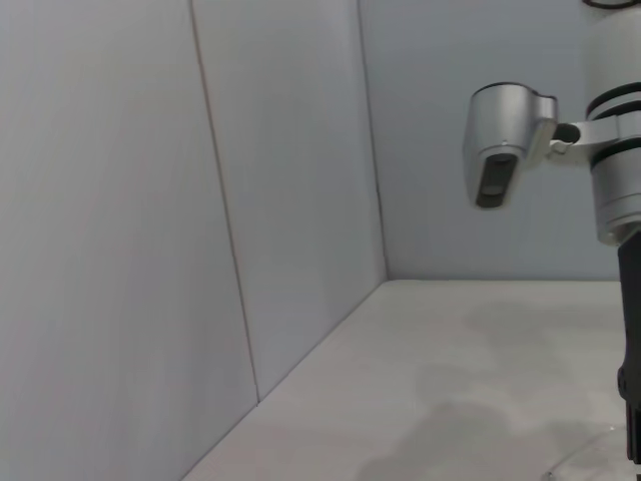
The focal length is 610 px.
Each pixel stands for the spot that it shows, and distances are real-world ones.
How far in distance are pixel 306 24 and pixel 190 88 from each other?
0.260 m

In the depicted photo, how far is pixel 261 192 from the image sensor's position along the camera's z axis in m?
0.620

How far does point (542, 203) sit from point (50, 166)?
65.3 cm

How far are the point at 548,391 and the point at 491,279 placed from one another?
0.340 meters

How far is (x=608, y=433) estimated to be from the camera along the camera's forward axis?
0.486 meters

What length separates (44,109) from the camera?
1.261 ft

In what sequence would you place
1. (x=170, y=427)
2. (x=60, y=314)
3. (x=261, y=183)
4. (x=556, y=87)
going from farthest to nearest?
(x=556, y=87) → (x=261, y=183) → (x=170, y=427) → (x=60, y=314)

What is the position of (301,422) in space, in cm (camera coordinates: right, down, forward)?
(-1.1, 16.6, 56.6)

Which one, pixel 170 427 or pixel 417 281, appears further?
pixel 417 281

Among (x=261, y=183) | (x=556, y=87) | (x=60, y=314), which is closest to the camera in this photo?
(x=60, y=314)

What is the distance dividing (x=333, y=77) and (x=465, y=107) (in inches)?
7.58

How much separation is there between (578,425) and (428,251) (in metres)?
0.444

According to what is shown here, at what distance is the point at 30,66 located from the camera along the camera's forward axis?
375 mm

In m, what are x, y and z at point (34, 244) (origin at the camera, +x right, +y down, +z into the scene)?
(-0.171, 0.000, 0.377)

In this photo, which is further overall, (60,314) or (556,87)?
(556,87)

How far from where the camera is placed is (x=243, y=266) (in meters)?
0.589

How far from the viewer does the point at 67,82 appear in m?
0.400

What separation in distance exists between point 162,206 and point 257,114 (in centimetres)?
17.8

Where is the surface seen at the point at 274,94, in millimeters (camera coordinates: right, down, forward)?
(-41, -158, 649)

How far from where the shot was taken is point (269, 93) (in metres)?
0.640

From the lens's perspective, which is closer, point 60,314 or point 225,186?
point 60,314

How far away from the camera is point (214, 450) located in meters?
0.538

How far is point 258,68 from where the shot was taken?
619 millimetres
